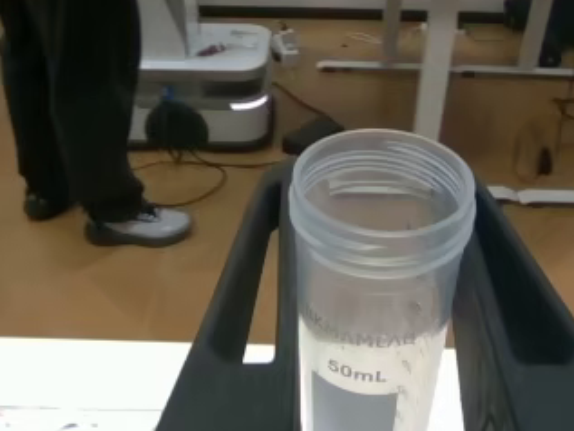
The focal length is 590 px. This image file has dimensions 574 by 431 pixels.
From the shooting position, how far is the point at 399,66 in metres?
2.491

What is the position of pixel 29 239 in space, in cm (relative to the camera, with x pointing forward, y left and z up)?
(158.1, 67.6, -6.4)

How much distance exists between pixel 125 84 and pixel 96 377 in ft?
3.536

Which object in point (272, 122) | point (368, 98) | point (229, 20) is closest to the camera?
point (272, 122)

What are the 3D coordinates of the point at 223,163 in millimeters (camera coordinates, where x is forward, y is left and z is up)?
(1882, 199, 166)

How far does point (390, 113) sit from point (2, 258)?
53.99 inches

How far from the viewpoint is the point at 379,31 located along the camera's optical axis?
9.609 ft

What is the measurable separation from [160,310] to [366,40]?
1.932 meters

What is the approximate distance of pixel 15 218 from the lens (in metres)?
1.656

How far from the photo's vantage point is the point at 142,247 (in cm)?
154.7

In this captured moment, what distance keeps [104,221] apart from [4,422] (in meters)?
1.309

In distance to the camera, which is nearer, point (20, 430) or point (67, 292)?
point (20, 430)

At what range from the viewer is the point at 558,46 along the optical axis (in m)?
2.519

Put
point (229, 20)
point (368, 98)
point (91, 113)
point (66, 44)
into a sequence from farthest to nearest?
point (229, 20), point (368, 98), point (91, 113), point (66, 44)

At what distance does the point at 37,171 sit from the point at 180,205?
1.256 feet

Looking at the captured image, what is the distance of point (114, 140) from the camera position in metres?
1.368

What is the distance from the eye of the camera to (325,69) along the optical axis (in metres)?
2.501

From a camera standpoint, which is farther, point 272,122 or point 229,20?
point 229,20

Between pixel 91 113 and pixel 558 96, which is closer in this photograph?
pixel 91 113

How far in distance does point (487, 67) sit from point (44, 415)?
2.542 metres

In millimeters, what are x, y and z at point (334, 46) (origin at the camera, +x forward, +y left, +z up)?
(2745, -226, 801)

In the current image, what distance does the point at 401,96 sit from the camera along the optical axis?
2.286m

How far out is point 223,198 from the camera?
172.1 centimetres
